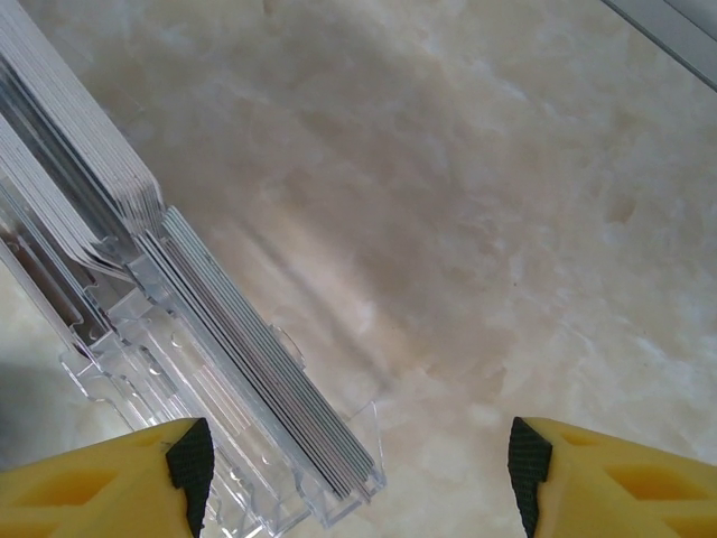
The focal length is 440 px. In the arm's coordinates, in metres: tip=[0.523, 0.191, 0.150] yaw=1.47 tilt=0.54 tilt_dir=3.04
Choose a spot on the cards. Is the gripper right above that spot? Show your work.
Cards: at (258, 370)
Going straight down, the gripper lands at: (359, 365)
Error right in the image ~ -0.026 m
Error up in the image ~ 0.012 m
Image right, in the arm's axes = (cos(yaw), sin(yaw)) = (cos(1.47), sin(1.47)) = (0.101, 0.995)
Image up, in the arm's axes = (-sin(yaw), cos(yaw)) = (-0.995, 0.101)
Move = error right * image right + error up * image up = -0.026 * (0.101, 0.995) + 0.012 * (-0.995, 0.101) = (-0.015, -0.025) m
Goal = tip + move = (0.523, 0.191) + (-0.015, -0.025) = (0.508, 0.166) m
Length of the move = sqrt((-0.015)**2 + (-0.025)**2) = 0.029 m
Lined up (within 0.02 m)? 0.029 >= 0.02, so no
